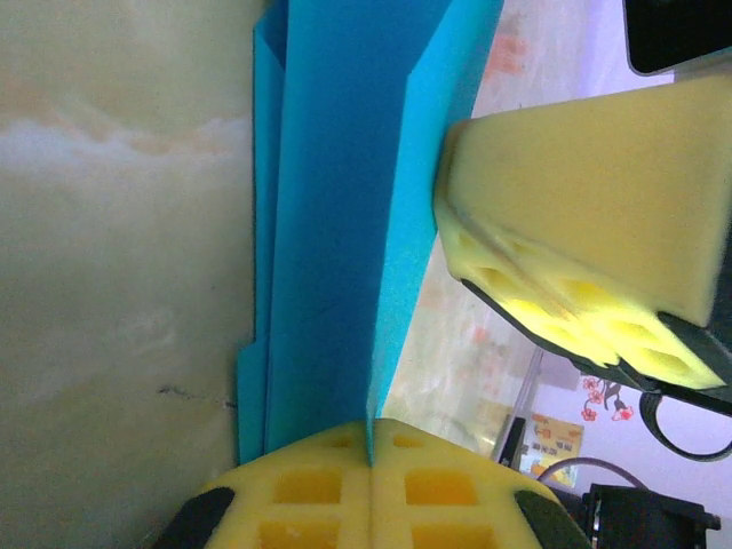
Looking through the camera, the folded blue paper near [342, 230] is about 6.3 centimetres away.
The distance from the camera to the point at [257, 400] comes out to 7.2 centimetres.
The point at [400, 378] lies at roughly 13.6 centimetres from the camera.
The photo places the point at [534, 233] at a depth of 6.6 centimetres.
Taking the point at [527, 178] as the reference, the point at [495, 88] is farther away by 11.8 centimetres.
